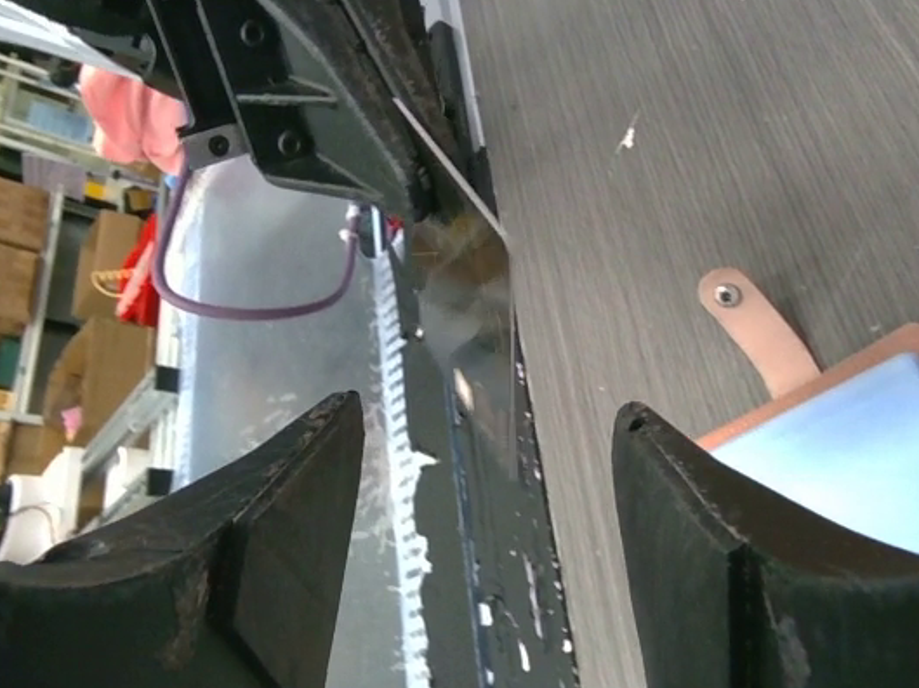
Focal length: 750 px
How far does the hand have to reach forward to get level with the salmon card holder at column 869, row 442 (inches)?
1.8
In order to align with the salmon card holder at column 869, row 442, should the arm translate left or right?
right
